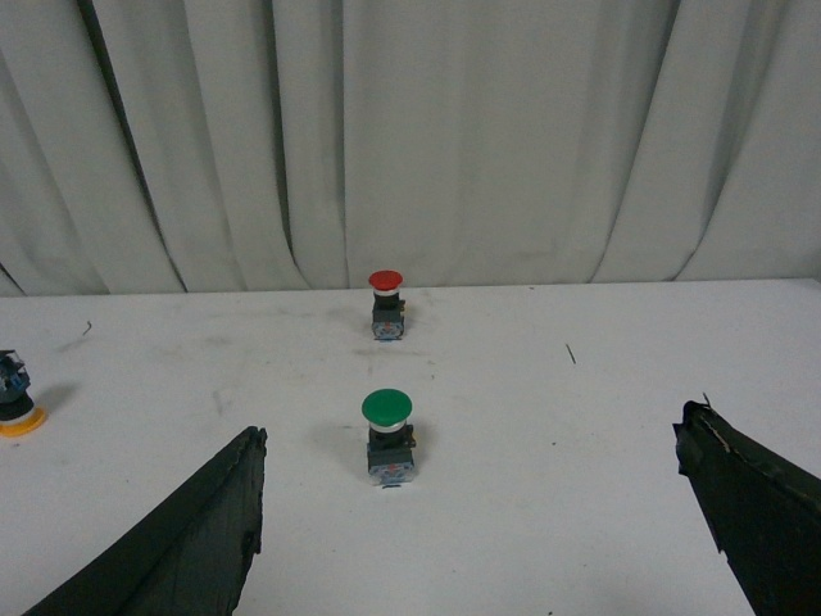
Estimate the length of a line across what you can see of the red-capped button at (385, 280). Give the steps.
Physical size ≈ 3.7 cm
Edge pixels: (368, 280), (402, 280)
Size in pixels = 402 - 368 = 34 px
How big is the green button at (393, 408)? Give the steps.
Physical size ≈ 3.6 cm
Edge pixels: (362, 408), (411, 408)
Size in pixels = 411 - 362 = 49 px
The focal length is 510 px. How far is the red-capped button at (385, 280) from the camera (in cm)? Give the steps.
Distance = focal length × physical size / size in pixels = 510 × 3.7 / 34 = 55.5 cm
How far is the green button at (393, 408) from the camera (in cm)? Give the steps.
Distance = focal length × physical size / size in pixels = 510 × 3.6 / 49 = 37.5 cm
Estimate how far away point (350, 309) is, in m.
0.658
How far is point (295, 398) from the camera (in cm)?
51.3
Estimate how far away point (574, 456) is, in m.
0.438
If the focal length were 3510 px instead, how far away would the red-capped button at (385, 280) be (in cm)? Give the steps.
Distance = focal length × physical size / size in pixels = 3510 × 3.7 / 34 = 382.0 cm
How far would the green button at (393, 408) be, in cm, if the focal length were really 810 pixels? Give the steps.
Distance = focal length × physical size / size in pixels = 810 × 3.6 / 49 = 59.5 cm
